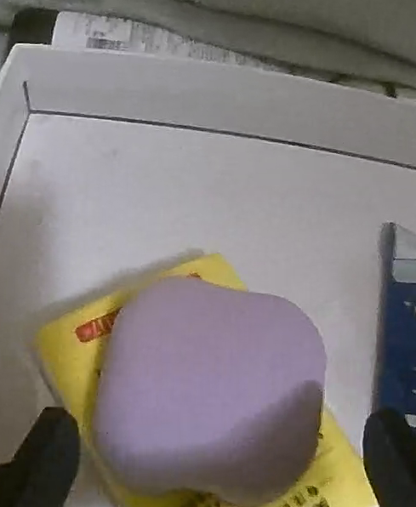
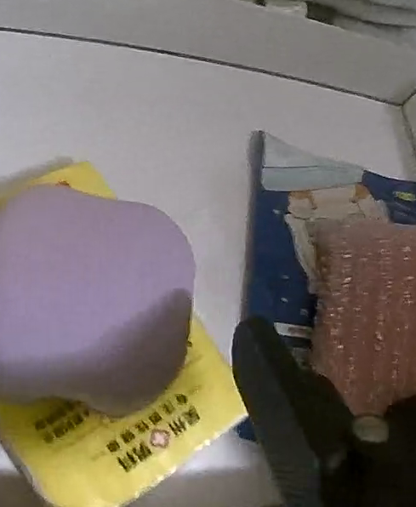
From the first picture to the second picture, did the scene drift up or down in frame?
up
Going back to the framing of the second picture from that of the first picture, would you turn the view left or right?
right
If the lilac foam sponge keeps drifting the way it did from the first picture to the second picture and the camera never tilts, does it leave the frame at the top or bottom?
top
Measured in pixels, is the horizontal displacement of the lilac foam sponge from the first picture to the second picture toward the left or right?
left
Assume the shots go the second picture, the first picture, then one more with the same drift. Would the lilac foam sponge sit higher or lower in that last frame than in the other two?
lower
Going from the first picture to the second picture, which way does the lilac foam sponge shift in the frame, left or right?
left
